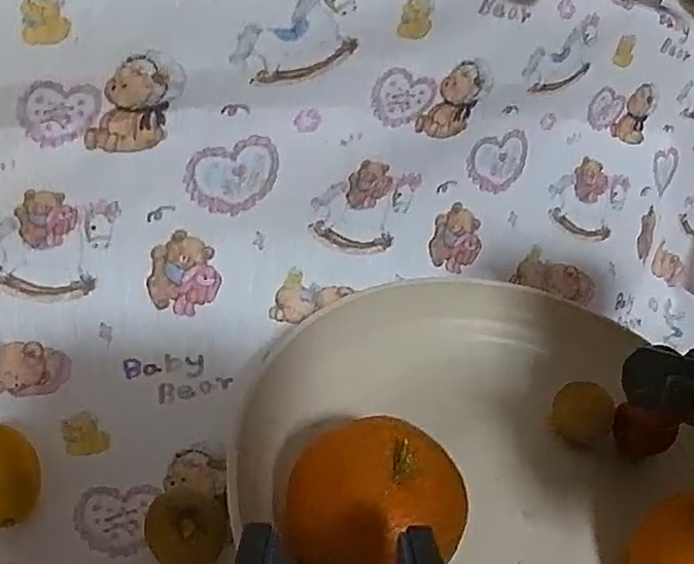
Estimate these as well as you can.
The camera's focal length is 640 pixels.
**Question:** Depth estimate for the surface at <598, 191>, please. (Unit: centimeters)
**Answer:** Roughly 32.4 cm

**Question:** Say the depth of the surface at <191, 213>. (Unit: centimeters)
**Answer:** Roughly 23.9 cm

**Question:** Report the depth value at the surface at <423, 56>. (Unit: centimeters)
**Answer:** Roughly 24.1 cm

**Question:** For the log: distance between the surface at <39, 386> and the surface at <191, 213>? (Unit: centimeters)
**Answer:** Roughly 8.7 cm

